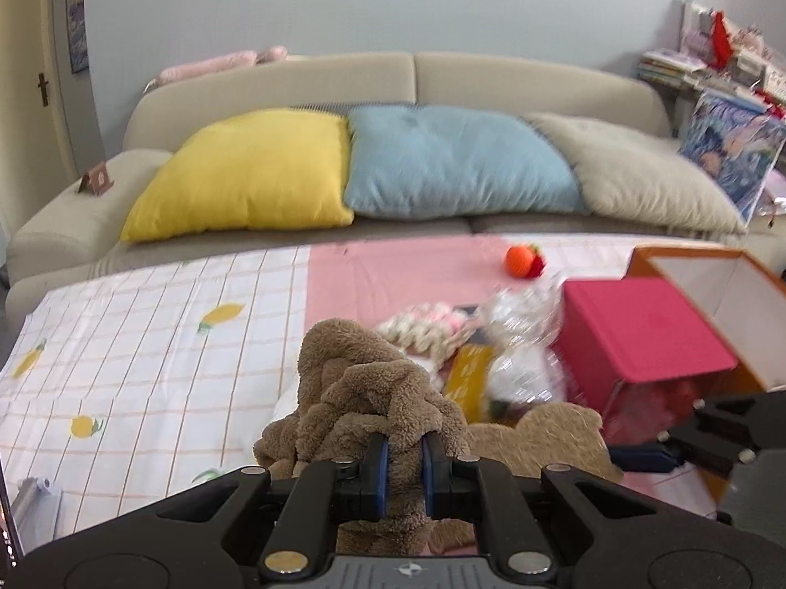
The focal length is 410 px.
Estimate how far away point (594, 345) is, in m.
0.270
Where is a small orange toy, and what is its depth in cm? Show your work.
Position in the image: (525, 262)
Opposite edges: (504, 260), (545, 263)
Size in the image = √((545 − 504)² + (263 − 260)²) = 41 px
True size ≈ 5.4 cm
Depth = focal length × true size / size in the image = 410 × 5.4 / 41 = 54.0 cm
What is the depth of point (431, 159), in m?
0.631
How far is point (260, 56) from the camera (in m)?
1.089
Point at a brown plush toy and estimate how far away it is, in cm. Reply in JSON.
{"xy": [364, 395], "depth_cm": 16.0}
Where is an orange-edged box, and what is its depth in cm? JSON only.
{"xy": [741, 300], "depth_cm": 41.7}
